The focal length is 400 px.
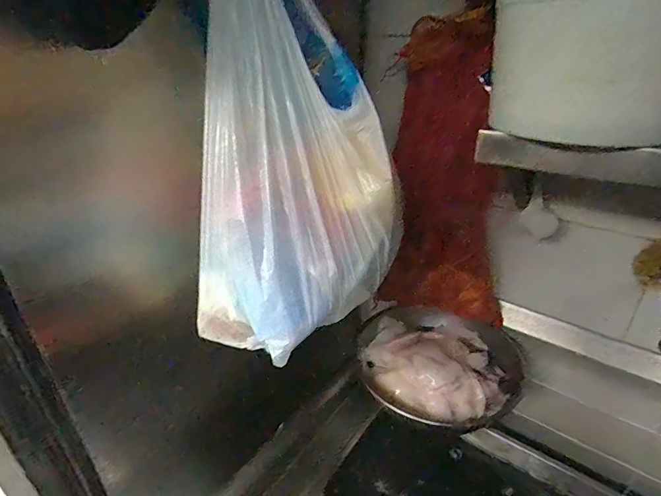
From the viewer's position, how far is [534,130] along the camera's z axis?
54.0cm

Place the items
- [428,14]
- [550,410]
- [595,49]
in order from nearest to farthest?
[595,49] → [428,14] → [550,410]

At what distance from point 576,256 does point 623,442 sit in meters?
0.333

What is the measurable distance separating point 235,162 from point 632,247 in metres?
0.646

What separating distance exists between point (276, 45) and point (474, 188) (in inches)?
19.15

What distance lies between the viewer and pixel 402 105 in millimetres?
792

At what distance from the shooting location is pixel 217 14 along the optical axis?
0.416m

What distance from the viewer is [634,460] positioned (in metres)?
0.688

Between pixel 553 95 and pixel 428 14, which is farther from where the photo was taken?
pixel 428 14

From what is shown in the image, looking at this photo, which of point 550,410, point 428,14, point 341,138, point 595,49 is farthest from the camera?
point 550,410

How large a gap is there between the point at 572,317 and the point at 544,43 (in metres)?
0.583

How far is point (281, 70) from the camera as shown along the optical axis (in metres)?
0.429

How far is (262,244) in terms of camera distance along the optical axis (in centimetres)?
42.2

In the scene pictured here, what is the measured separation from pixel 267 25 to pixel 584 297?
2.417ft

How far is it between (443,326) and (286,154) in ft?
1.939

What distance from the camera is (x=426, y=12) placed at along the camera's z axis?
659 mm

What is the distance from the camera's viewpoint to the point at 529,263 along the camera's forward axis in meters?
0.794

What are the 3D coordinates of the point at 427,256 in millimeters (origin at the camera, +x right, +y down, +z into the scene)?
(206, 19, 859)

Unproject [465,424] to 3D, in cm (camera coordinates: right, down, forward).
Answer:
(23.2, 30.4, 69.4)

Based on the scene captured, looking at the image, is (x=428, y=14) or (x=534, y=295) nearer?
(x=428, y=14)

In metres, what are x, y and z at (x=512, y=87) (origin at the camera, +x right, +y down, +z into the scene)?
(0.242, -0.213, 0.534)

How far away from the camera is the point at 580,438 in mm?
730

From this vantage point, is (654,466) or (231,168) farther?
(654,466)
